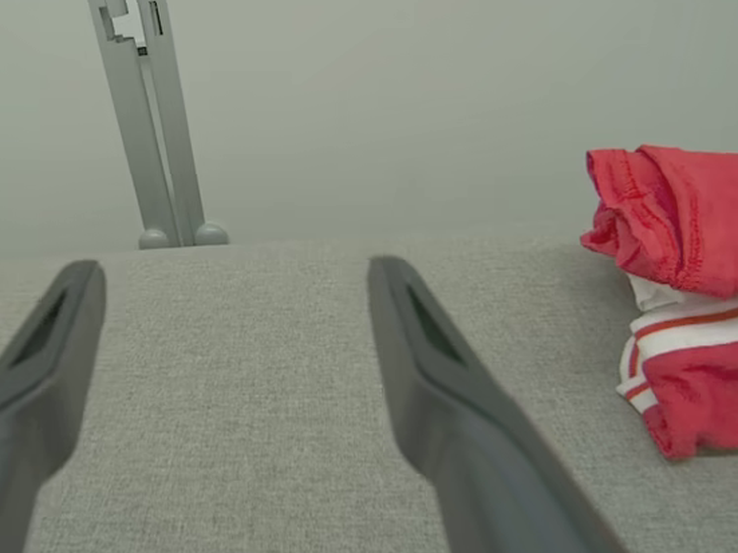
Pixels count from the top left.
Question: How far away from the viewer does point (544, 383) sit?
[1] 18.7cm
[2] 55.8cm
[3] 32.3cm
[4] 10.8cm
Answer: 3

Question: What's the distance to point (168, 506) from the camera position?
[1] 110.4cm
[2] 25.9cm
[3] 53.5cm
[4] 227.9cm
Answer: 2

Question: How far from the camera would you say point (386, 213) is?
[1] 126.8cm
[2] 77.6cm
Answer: 2

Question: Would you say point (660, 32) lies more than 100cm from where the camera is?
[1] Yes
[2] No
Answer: 2

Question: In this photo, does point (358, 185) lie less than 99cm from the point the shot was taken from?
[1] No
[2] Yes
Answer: 2

